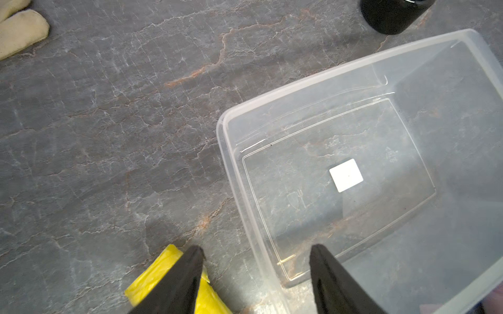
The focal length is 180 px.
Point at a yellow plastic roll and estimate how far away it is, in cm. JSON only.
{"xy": [210, 298], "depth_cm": 16.0}
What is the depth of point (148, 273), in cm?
14.8
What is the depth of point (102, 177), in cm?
19.7
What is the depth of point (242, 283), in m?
0.196
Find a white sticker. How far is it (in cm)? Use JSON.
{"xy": [346, 175], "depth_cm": 23.6}
